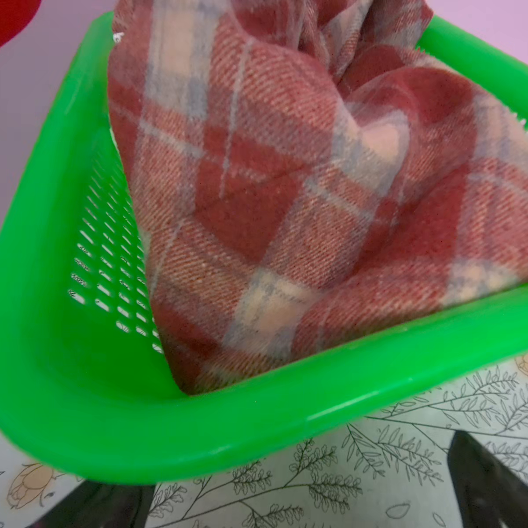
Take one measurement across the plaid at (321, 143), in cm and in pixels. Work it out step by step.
True size: about 17.0 cm
Endpoints: (134, 205), (483, 90)
Size in the image = sqrt((483 - 134)^2 + (205 - 90)^2) = 367 px
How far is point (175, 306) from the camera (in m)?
0.13
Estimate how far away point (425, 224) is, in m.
0.11
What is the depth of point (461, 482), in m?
0.09
